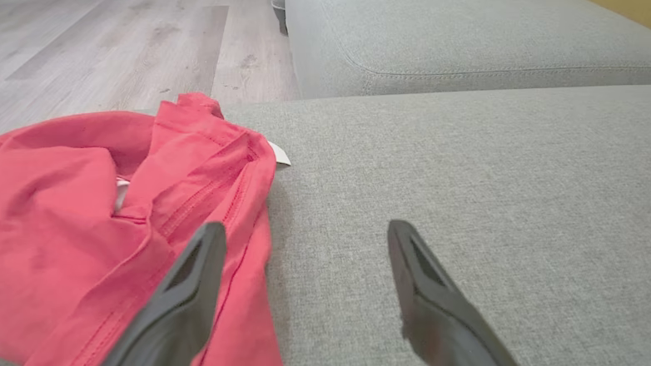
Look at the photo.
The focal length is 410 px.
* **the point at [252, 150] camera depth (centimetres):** 24.8
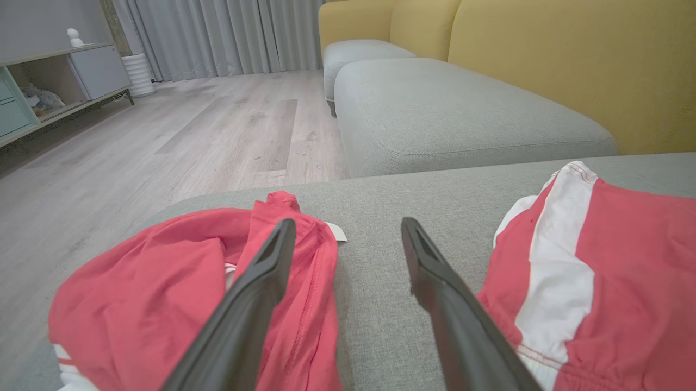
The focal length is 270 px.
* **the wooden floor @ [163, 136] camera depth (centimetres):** 161.1
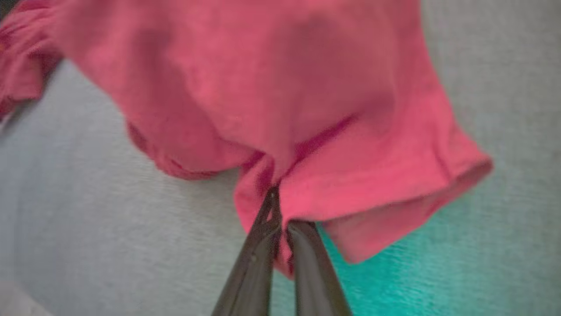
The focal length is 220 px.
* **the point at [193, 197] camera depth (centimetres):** 12.9
